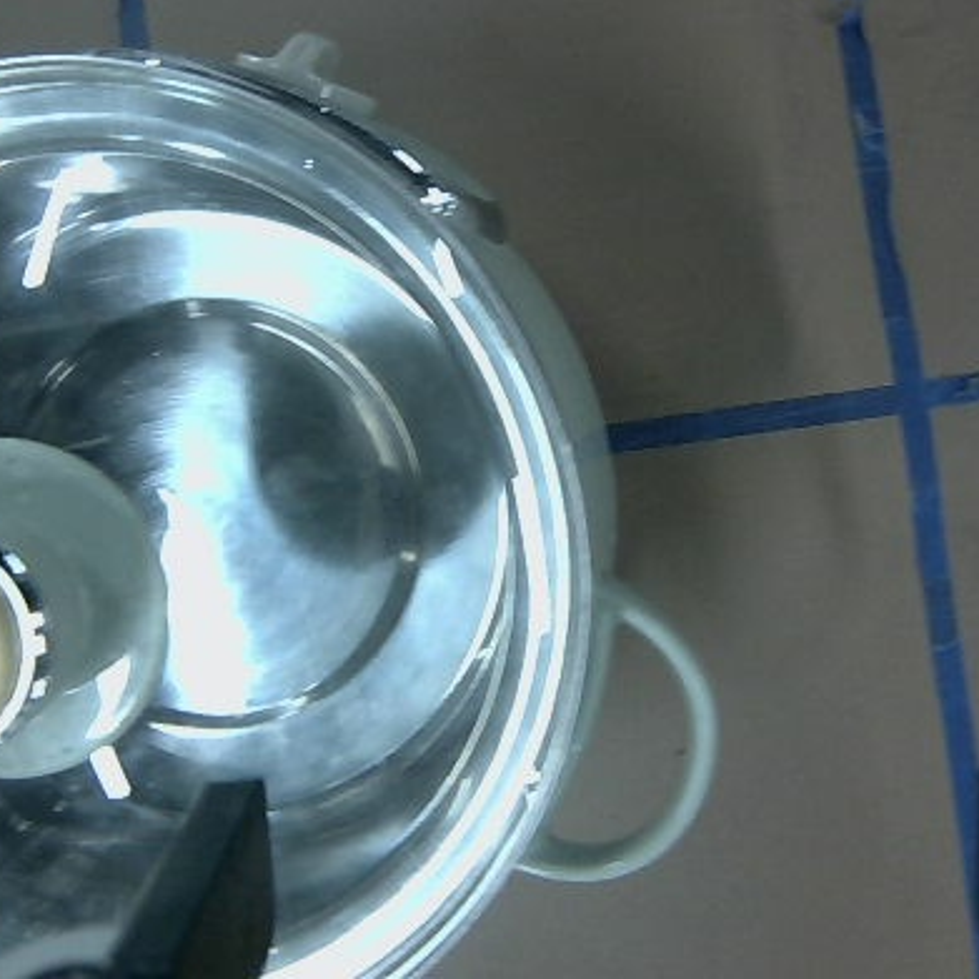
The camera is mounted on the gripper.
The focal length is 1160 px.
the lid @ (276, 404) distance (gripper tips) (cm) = 22.0
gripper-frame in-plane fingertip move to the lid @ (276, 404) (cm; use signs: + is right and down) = -9.0, -3.3
